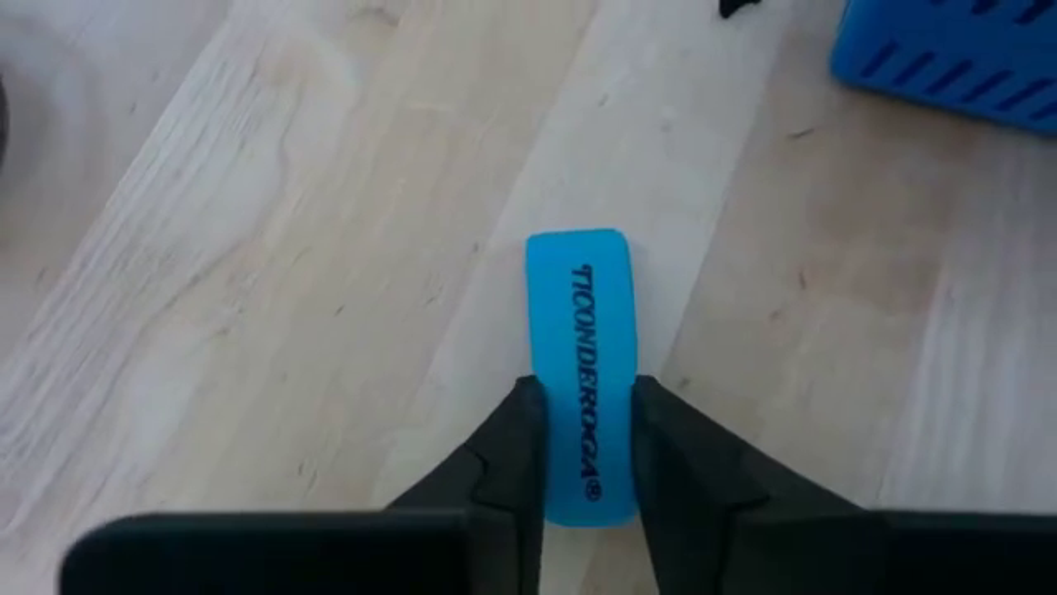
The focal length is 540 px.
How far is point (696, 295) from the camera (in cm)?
10.8
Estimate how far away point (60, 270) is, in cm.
11.6
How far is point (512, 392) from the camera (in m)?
0.097
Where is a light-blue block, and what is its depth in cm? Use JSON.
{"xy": [582, 337], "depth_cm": 10.3}
